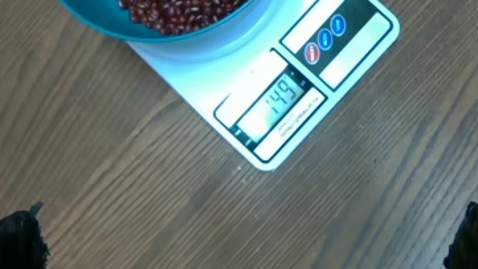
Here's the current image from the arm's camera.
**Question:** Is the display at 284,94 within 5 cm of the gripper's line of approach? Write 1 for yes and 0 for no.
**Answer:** 0

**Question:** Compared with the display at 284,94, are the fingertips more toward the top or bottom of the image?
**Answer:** Bottom.

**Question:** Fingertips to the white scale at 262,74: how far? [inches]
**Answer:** Around 9.0 in.

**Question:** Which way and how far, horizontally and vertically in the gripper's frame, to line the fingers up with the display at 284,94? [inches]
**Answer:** Right: 0.9 in, down: 3.0 in.

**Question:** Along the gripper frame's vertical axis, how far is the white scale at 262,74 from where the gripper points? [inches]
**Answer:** Down: 2.5 in.

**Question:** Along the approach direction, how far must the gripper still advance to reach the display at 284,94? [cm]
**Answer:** Around 21.5 cm.

